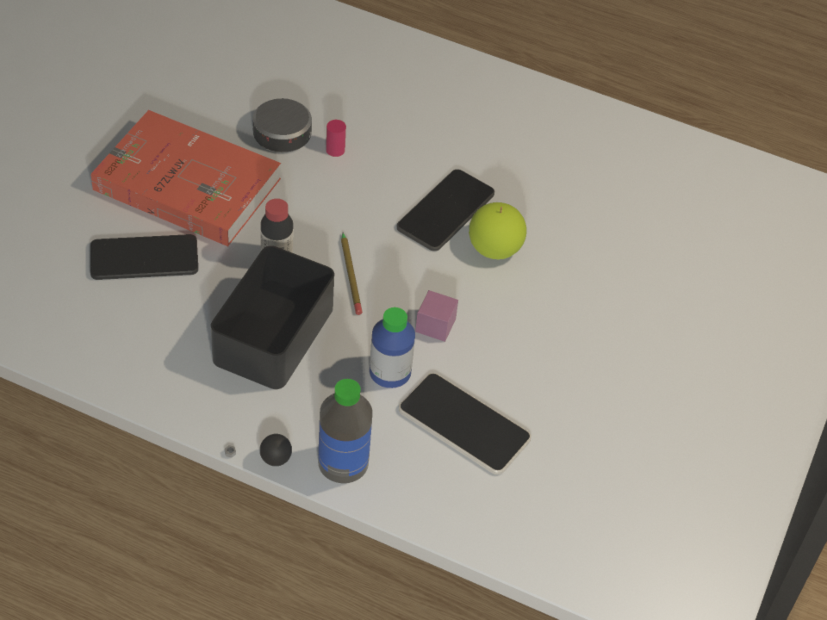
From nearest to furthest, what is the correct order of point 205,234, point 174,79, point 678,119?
point 205,234
point 174,79
point 678,119

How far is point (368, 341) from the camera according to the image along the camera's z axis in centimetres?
205.7

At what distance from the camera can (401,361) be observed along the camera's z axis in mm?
1972

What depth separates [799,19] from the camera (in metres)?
3.551

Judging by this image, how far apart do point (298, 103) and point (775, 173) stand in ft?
2.323

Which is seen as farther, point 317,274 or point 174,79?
point 174,79

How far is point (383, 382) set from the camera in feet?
6.576

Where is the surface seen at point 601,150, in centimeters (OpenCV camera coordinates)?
(27.8, -23.6, 231.7)

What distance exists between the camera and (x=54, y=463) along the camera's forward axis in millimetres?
2660

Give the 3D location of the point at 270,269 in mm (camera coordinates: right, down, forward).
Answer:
(-190, -53, 2092)

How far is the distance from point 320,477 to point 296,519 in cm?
72.4

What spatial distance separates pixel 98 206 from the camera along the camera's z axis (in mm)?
2178

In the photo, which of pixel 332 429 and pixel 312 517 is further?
pixel 312 517

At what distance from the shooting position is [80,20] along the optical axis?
7.952 feet

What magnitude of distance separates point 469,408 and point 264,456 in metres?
0.272

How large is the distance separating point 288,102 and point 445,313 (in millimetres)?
452

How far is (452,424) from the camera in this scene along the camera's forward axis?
6.464 ft
